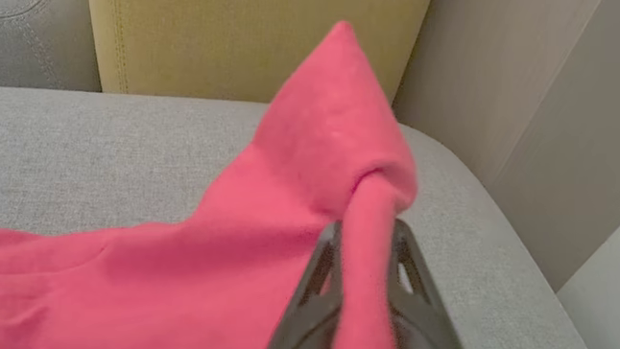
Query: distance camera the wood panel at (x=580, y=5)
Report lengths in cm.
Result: 31.7 cm
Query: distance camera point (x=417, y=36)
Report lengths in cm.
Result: 49.3 cm
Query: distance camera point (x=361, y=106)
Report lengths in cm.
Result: 10.6 cm
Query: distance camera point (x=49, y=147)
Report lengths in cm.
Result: 27.7 cm
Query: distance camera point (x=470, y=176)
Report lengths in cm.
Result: 36.3 cm
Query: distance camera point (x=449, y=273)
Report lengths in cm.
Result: 26.3 cm
